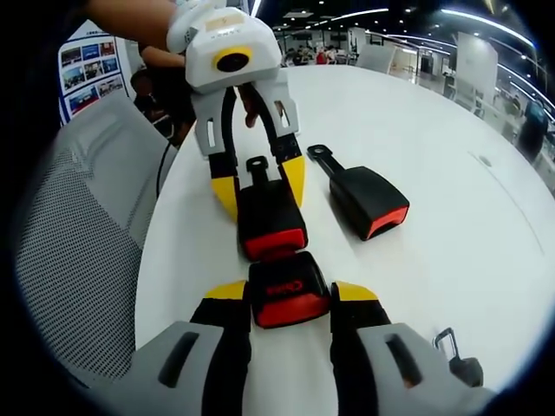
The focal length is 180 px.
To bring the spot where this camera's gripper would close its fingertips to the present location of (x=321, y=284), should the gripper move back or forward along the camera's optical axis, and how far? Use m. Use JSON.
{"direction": "back", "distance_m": 0.020}

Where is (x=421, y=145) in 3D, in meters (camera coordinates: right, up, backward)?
(0.247, 0.106, -0.250)

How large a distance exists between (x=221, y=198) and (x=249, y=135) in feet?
0.637

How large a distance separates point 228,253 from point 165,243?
8.3 centimetres

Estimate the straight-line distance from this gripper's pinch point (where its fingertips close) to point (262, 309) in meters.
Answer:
0.034

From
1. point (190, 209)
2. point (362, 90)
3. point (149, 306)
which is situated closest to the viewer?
point (149, 306)

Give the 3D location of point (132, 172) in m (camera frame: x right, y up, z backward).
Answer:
(-0.256, 0.054, -0.227)

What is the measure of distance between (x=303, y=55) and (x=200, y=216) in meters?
5.577

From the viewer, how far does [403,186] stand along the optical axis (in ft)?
0.608

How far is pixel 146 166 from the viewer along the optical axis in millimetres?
256

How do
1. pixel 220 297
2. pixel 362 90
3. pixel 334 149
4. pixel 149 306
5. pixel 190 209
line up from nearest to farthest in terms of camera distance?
1. pixel 220 297
2. pixel 149 306
3. pixel 190 209
4. pixel 334 149
5. pixel 362 90

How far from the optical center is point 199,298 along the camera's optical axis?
0.414 feet

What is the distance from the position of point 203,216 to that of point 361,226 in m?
0.161

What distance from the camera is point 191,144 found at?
0.340m

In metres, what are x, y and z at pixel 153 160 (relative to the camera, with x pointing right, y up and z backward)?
(-0.242, 0.080, -0.269)

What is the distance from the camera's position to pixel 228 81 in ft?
0.369

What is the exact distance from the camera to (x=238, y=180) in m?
0.173

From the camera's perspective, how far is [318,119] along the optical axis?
0.339 meters

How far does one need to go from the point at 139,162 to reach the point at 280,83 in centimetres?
27.1

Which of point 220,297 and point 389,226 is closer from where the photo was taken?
point 220,297

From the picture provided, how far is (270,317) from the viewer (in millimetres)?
95

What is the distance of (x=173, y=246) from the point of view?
0.165m

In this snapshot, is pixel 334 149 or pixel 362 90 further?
pixel 362 90

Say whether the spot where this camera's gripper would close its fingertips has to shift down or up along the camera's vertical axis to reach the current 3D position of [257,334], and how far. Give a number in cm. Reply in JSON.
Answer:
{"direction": "down", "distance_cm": 3.1}

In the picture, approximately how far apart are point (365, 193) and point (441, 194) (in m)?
0.133

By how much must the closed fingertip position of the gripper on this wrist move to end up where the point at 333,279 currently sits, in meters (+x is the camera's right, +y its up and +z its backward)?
(0.034, 0.004, -0.003)

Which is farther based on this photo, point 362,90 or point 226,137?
point 362,90
